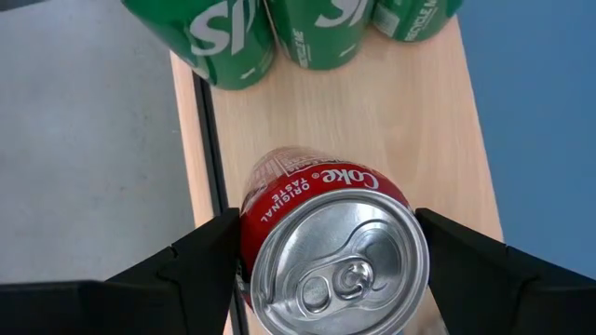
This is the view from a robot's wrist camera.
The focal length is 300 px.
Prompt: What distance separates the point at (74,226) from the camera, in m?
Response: 1.085 m

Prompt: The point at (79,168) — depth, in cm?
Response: 109.5 cm

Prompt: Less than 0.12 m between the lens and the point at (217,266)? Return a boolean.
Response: true

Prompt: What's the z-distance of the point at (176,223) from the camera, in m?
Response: 1.048 m

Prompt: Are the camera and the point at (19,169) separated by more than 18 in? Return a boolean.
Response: true

